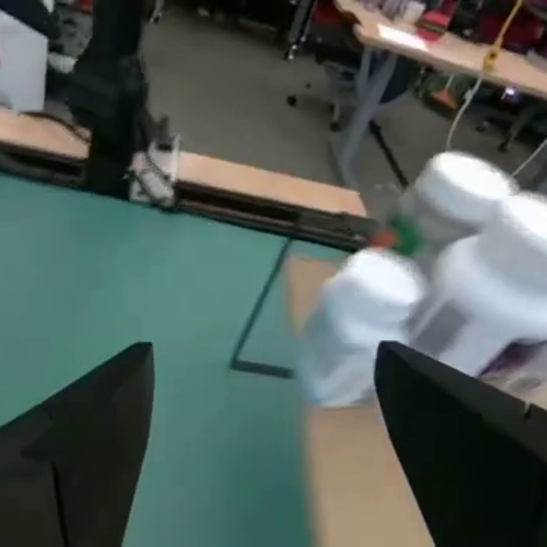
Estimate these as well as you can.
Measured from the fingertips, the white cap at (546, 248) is 0.167 m away.
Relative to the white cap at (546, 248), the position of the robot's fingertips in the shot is lower.
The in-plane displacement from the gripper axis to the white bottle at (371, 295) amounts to 0.063 m right and 0.035 m down.
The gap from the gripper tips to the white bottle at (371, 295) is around 0.139 m.
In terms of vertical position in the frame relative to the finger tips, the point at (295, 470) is further down.
